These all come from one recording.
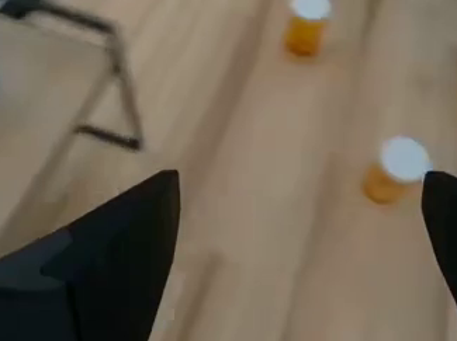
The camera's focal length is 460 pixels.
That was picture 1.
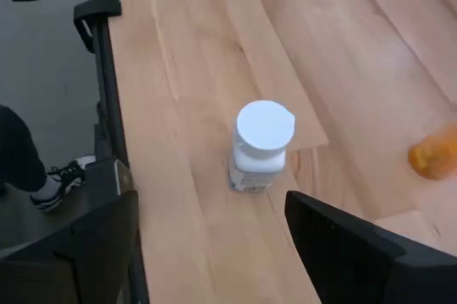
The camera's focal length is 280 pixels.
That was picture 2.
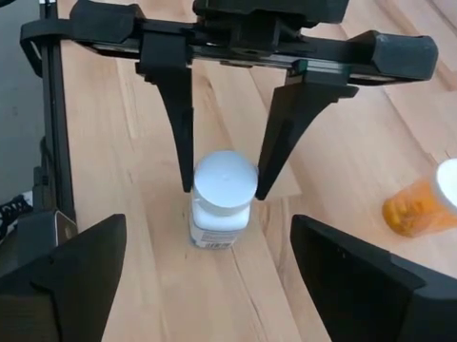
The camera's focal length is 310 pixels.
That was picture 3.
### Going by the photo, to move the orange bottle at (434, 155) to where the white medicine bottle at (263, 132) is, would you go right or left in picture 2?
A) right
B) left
B)

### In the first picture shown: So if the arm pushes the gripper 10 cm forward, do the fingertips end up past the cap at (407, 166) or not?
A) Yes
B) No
B)

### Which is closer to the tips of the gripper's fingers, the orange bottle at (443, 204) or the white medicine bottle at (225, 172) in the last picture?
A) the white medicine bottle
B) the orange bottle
A)

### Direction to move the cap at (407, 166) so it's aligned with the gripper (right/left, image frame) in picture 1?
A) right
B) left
B)

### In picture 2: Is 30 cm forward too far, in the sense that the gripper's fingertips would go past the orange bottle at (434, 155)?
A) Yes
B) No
A)

